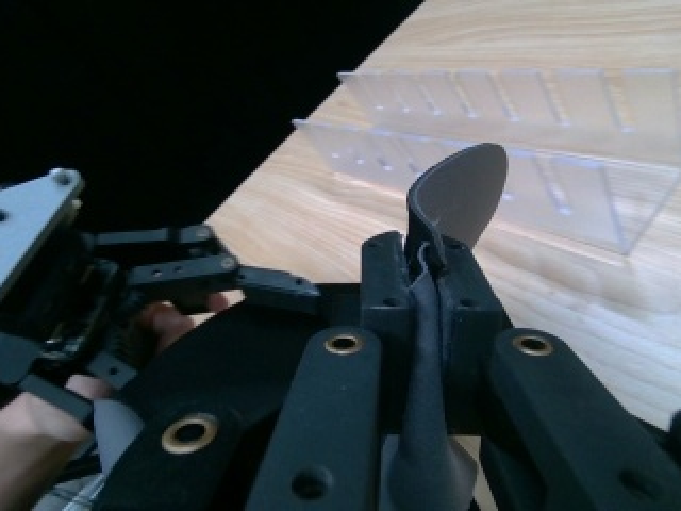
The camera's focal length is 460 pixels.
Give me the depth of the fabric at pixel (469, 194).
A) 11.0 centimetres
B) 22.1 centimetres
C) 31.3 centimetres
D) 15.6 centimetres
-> D) 15.6 centimetres
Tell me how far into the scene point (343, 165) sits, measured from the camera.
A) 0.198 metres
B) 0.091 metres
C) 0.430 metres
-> C) 0.430 metres
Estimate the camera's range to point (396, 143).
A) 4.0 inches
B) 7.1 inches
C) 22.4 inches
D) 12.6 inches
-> D) 12.6 inches
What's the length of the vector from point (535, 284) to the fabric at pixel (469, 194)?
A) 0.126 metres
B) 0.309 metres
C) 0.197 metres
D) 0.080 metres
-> A) 0.126 metres
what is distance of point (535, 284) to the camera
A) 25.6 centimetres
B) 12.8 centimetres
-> A) 25.6 centimetres
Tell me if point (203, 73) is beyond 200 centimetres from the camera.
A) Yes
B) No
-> B) No
